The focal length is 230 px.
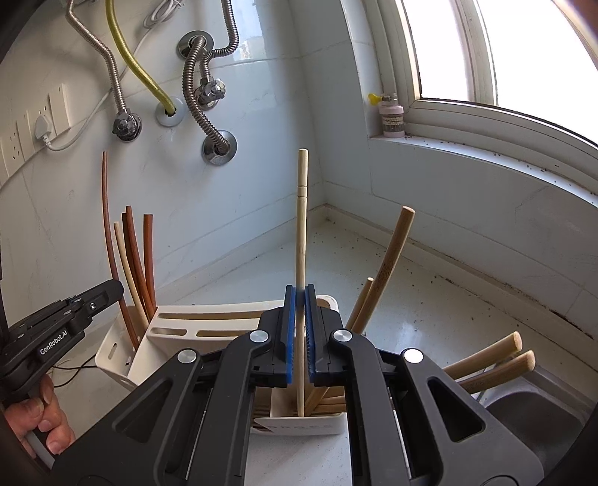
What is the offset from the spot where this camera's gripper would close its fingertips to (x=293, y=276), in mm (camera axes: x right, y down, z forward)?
(-7, 39, 301)

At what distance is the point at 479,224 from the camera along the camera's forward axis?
0.26 meters

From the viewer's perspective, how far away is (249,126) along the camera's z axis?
15.42 inches

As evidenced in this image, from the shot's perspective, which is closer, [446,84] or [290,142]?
[446,84]

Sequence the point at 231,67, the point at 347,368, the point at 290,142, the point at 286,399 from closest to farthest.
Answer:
1. the point at 347,368
2. the point at 286,399
3. the point at 231,67
4. the point at 290,142

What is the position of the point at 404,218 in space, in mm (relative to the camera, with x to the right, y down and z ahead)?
(47, -8, 94)

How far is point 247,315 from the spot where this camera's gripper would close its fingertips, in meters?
0.05

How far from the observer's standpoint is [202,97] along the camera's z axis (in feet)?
0.90

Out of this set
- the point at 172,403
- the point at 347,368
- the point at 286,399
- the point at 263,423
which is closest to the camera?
the point at 172,403

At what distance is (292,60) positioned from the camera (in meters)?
0.37

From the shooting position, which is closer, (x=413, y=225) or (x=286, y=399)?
(x=286, y=399)

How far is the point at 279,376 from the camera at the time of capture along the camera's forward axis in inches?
2.55

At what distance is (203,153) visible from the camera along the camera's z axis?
36.3cm

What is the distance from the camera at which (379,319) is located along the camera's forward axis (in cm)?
30.9

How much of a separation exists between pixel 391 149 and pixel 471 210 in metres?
0.16

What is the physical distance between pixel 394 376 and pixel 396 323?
270 mm

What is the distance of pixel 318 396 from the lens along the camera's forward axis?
142mm

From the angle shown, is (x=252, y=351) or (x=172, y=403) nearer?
(x=172, y=403)

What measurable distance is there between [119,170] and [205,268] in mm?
260

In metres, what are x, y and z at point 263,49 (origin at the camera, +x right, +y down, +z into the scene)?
(-0.066, -0.361, 0.333)

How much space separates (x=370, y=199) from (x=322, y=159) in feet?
0.49

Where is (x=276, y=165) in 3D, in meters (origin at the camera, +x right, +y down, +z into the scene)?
(-0.042, -0.145, 0.457)

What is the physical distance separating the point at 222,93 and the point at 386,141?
0.888 ft

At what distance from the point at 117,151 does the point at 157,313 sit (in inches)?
11.37

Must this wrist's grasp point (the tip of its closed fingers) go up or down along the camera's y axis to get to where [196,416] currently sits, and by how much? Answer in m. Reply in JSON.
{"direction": "down", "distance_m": 0.021}

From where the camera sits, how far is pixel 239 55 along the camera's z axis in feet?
1.04

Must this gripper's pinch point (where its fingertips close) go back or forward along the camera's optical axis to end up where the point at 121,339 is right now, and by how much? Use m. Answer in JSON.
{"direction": "forward", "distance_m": 0.030}
